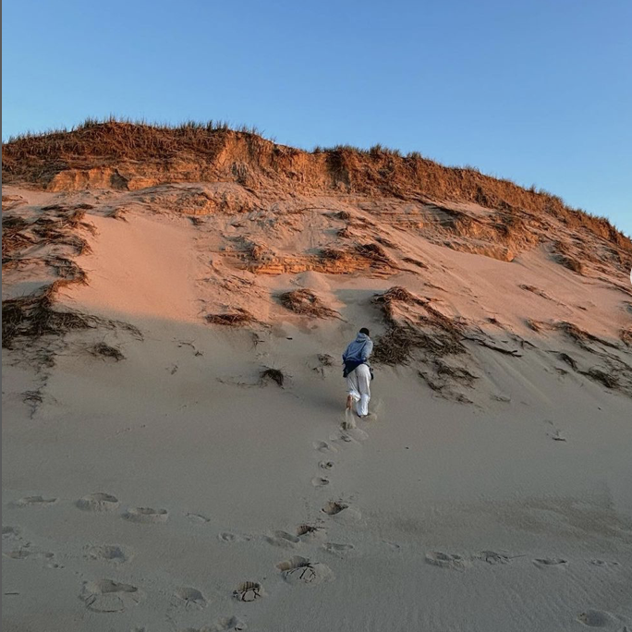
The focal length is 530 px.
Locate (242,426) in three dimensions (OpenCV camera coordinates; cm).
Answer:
(-68, 103, 490)

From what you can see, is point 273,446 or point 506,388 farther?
point 506,388

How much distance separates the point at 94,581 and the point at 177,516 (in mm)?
805

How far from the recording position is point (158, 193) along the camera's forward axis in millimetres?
10570

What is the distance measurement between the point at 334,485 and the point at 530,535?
141 cm

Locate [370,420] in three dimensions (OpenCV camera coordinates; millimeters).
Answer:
(566, 1079, 5430)

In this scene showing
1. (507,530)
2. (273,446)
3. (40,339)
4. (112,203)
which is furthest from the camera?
(112,203)

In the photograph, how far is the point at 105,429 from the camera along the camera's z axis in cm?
446

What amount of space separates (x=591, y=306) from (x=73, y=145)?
1120cm

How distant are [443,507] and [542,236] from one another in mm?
10860

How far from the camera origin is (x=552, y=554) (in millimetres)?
3262

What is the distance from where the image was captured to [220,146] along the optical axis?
11.9 m

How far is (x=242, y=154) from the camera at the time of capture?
12039mm

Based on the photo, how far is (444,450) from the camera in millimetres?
4914

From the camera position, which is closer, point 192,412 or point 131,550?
point 131,550

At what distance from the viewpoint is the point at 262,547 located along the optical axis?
308 centimetres

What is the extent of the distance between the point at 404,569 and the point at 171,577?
1.27 meters

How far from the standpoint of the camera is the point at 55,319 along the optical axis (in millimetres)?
5891

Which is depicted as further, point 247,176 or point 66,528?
point 247,176

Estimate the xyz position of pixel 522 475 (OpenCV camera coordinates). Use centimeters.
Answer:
(178, 137, 454)

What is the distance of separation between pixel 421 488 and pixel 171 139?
33.7 ft

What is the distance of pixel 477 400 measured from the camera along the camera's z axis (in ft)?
20.3

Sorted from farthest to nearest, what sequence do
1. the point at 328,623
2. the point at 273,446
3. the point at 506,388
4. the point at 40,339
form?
the point at 506,388 > the point at 40,339 > the point at 273,446 > the point at 328,623
